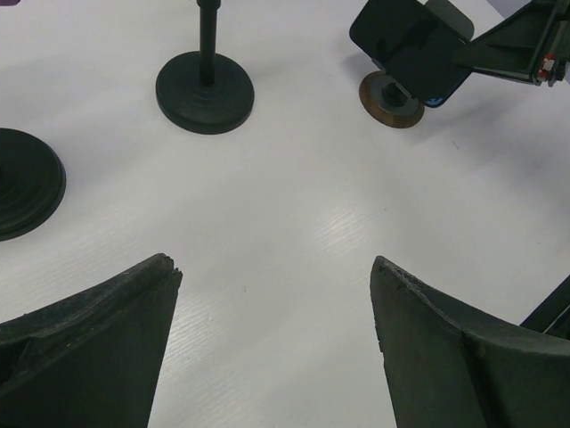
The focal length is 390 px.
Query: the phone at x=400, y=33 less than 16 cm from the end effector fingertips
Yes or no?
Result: No
